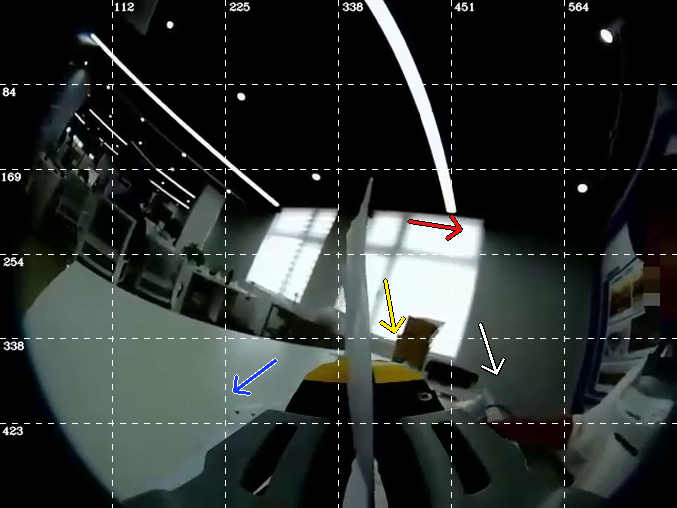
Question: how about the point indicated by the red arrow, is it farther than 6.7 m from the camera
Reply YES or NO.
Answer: NO

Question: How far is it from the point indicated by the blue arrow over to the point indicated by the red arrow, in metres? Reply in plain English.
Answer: Approximately 2.99 m.

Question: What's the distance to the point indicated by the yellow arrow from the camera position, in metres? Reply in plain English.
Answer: It's 2.58 m away.

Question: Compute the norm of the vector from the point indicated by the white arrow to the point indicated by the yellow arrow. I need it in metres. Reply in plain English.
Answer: Around 1.36 m, point to point.

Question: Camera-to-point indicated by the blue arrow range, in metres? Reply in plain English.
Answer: Around 0.38 m.

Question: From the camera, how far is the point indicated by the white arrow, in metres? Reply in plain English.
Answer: I'd say 1.83 m.

